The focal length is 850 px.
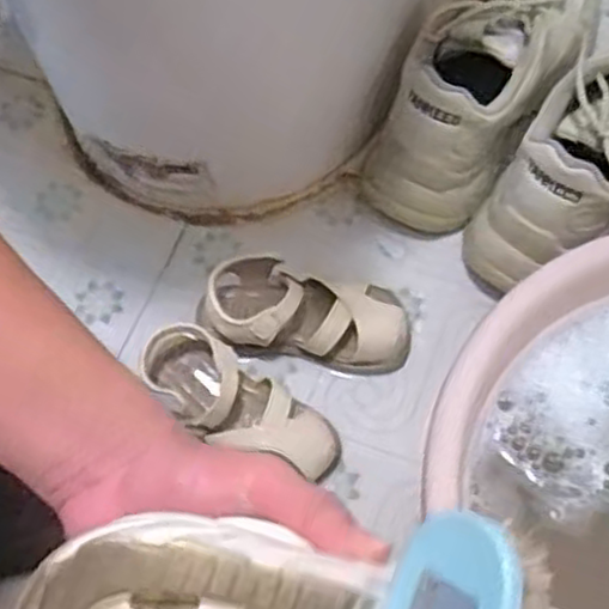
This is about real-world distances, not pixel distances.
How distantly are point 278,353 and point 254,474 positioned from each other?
0.999ft

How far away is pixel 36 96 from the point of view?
0.772 meters

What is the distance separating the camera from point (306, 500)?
328mm

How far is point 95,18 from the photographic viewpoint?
600 mm

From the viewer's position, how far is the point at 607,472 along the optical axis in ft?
1.614

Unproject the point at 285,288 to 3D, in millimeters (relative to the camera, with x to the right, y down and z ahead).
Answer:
(-15, -11, 652)

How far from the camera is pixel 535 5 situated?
663 millimetres

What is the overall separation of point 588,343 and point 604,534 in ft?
0.384

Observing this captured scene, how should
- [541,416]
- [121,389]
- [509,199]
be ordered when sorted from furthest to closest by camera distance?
[509,199] → [541,416] → [121,389]

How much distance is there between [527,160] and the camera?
600mm

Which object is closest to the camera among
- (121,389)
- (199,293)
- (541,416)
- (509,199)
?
(121,389)

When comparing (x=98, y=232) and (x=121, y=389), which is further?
(x=98, y=232)

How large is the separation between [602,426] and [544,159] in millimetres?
190

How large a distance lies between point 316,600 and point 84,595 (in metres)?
0.074

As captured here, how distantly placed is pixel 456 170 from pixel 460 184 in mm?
16

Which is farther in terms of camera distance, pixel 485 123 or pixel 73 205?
pixel 73 205

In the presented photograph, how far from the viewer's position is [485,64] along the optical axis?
65.2 centimetres

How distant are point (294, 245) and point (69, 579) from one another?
45.2 centimetres

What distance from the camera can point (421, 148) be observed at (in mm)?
641

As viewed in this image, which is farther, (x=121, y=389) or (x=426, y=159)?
(x=426, y=159)

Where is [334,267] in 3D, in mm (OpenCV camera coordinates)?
(24, -29, 685)

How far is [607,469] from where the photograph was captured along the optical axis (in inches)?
19.37

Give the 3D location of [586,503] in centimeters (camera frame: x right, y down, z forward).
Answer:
(16.4, 11.5, 48.5)
